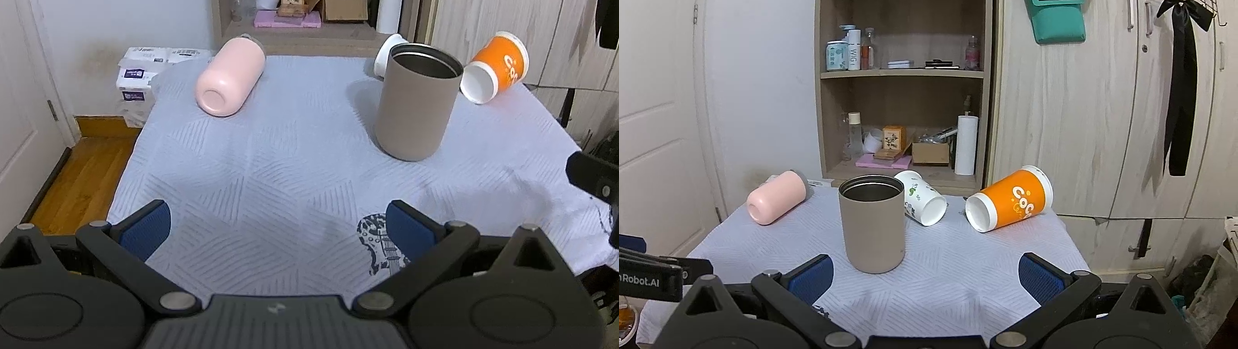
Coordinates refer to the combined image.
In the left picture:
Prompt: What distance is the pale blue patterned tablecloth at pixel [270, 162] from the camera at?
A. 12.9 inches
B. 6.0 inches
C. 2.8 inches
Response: A. 12.9 inches

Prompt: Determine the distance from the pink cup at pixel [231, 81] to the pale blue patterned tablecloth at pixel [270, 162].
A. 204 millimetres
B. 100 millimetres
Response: B. 100 millimetres

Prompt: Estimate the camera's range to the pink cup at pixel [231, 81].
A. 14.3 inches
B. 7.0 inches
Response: A. 14.3 inches

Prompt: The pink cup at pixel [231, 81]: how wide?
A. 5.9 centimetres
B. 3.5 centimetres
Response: A. 5.9 centimetres

